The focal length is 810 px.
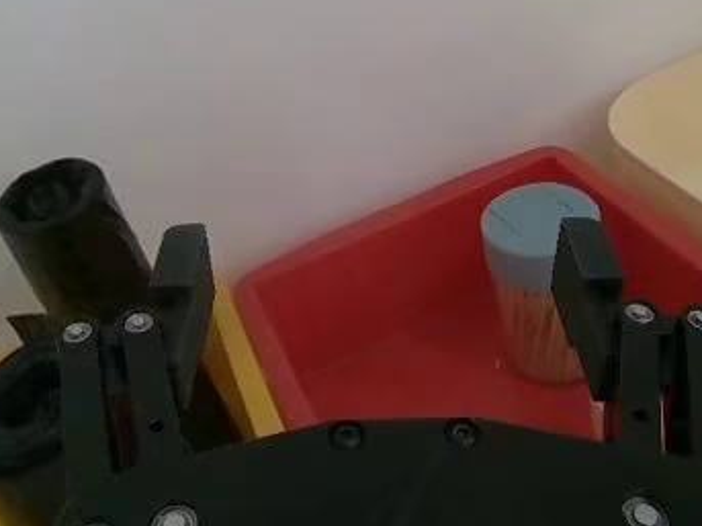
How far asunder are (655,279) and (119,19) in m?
0.247

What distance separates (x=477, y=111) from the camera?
40.7 centimetres

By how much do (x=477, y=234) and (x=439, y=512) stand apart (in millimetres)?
310

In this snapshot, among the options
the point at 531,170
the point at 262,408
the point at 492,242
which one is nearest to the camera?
the point at 262,408

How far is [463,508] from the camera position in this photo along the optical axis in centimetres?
11.1

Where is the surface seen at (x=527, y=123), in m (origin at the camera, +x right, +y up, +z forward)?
(0.094, 0.074, 0.424)

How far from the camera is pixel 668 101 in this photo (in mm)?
434

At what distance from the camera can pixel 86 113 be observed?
1.074 ft

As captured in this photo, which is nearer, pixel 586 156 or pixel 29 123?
pixel 29 123

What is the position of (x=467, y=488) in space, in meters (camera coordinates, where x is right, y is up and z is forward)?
(0.016, -0.030, 0.114)

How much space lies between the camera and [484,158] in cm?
42.4

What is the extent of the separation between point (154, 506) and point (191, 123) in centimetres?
25.6

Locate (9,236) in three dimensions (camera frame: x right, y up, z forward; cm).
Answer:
(-11.9, 1.0, 28.2)

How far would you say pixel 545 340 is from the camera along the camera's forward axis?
0.359 m

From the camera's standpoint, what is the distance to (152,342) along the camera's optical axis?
149mm

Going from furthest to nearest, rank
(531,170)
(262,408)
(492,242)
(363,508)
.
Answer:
(531,170), (492,242), (262,408), (363,508)

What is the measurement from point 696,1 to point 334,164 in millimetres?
223

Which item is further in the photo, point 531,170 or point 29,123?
point 531,170

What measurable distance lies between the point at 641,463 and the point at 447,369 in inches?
11.20

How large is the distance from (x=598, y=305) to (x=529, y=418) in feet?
0.731

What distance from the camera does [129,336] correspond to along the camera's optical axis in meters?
0.149

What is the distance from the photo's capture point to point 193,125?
13.72 inches

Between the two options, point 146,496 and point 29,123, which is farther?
point 29,123
